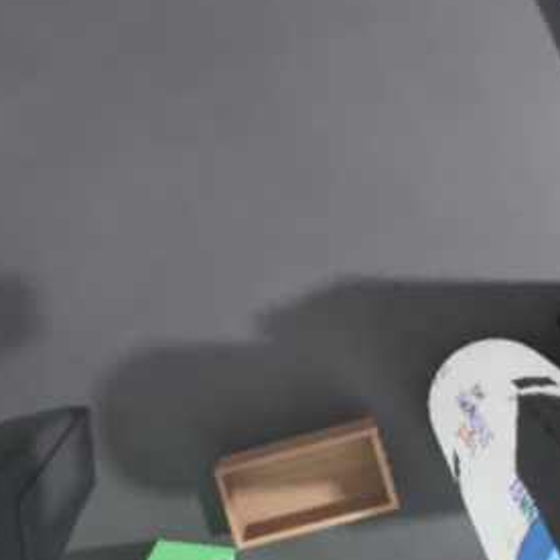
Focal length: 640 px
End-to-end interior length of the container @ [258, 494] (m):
0.062 m
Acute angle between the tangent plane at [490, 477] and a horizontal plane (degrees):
90 deg
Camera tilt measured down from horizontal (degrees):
81 deg
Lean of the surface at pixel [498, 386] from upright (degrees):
0 deg
